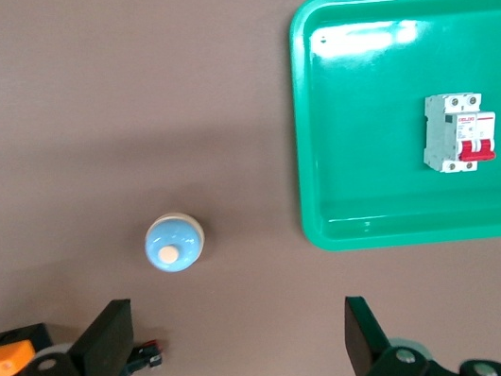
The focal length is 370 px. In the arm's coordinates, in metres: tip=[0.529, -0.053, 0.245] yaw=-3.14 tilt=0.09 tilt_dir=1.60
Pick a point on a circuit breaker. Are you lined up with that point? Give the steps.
Circuit breaker: pixel (460, 131)
Going straight down, the gripper lands at: (249, 178)
Gap right in the picture ≈ 0.197 m
Gap up in the picture ≈ 0.057 m
Picture right, in the arm's axes = (cos(yaw), sin(yaw)) = (cos(-3.14), sin(-3.14)) = (-1.000, -0.002)
Picture up, in the arm's axes = (-sin(yaw), cos(yaw)) = (0.002, -1.000)
Move = gap right × picture right + gap up × picture up = 0.197 × (-1.000, -0.002) + 0.057 × (0.002, -1.000) = (-0.197, -0.057) m
Target = tip + move = (0.529, -0.053) + (-0.197, -0.057) = (0.332, -0.110) m
Distance to move = √((-0.197)² + (-0.057)²) = 0.205 m
Lined up (within 0.02 m)? 0.205 ≥ 0.02, so no
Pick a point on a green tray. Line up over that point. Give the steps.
Green tray: pixel (374, 51)
Going straight down, the gripper lands at: (249, 178)
Gap right in the picture ≈ 0.133 m
Gap up in the picture ≈ 0.135 m
Picture right, in the arm's axes = (cos(yaw), sin(yaw)) = (cos(-3.14), sin(-3.14)) = (-1.000, -0.002)
Picture up, in the arm's axes = (-sin(yaw), cos(yaw)) = (0.002, -1.000)
Move = gap right × picture right + gap up × picture up = 0.133 × (-1.000, -0.002) + 0.135 × (0.002, -1.000) = (-0.133, -0.135) m
Target = tip + move = (0.529, -0.053) + (-0.133, -0.135) = (0.396, -0.188) m
Distance to move = √((-0.133)² + (-0.135)²) = 0.190 m
Lined up already (within 0.02 m)? 0.190 ≥ 0.02, so no
